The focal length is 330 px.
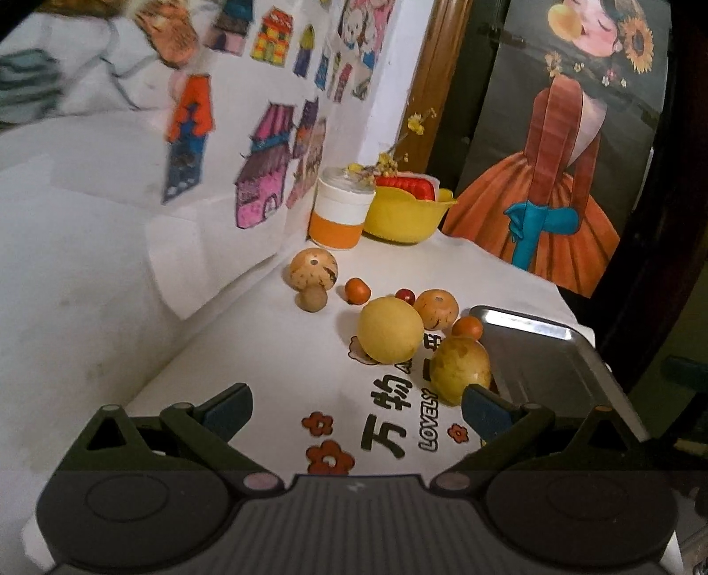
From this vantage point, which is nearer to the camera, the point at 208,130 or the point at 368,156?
the point at 208,130

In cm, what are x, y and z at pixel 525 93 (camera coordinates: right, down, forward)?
(45.9, -58.0, 66.4)

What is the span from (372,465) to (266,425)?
0.073m

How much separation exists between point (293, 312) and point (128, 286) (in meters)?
0.171

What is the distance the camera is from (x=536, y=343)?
0.379m

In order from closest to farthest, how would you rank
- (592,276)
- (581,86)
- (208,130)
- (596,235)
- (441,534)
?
(441,534) → (208,130) → (581,86) → (596,235) → (592,276)

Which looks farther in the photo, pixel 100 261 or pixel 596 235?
pixel 596 235

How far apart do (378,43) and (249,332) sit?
0.519 m

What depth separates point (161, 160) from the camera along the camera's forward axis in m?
0.146

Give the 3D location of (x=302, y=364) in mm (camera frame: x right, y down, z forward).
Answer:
(-43, 46, 256)

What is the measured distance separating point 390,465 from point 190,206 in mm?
213

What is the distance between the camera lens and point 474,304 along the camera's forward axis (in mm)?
437

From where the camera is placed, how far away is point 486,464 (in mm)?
66

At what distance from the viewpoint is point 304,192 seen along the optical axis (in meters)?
0.372

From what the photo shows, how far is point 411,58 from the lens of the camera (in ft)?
1.738

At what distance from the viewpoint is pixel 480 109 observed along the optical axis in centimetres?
71.8

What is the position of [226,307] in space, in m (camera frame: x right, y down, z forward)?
(-0.118, 0.001, 0.282)

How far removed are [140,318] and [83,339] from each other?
0.047 metres

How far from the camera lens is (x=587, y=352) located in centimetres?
37.6

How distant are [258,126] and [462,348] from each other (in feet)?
0.762

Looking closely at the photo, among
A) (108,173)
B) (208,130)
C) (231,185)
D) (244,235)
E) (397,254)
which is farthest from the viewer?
(397,254)

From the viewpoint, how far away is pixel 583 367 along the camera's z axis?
1.159 ft

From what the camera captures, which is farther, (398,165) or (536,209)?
(536,209)
